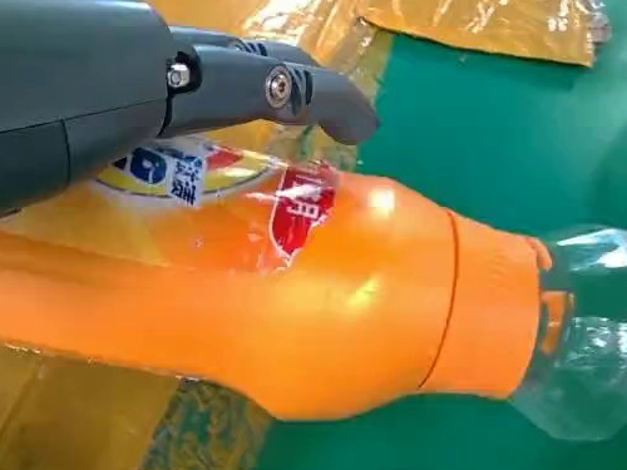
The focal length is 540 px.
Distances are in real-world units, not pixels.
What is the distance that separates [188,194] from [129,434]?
0.088m

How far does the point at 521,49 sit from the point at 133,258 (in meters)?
0.248

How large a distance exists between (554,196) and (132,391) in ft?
0.620

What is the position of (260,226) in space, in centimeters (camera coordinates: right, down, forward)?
(-1.3, -0.2, 12.7)

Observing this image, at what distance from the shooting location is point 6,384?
0.168m

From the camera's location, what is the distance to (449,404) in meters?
0.186

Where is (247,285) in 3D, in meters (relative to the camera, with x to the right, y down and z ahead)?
(-0.016, 0.012, 0.125)

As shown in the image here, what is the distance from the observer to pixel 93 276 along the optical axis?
0.122 meters

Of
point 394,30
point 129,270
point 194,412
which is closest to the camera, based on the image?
point 129,270

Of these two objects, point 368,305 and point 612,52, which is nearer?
point 368,305

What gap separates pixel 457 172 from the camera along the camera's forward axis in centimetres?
24.6

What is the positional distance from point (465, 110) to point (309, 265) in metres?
0.171

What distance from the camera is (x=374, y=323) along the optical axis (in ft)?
0.416

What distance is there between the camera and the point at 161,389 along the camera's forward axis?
174 mm

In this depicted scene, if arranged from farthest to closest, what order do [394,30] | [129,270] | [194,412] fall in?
[394,30] → [194,412] → [129,270]

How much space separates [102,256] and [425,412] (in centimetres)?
11.8

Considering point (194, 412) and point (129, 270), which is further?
point (194, 412)

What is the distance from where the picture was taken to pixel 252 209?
127mm

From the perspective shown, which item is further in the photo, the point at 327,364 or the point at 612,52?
the point at 612,52

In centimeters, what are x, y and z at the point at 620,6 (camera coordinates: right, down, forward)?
(16.7, -12.5, 32.9)

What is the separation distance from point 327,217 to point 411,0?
225mm

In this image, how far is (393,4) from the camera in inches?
12.13

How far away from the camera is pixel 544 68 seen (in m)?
0.293
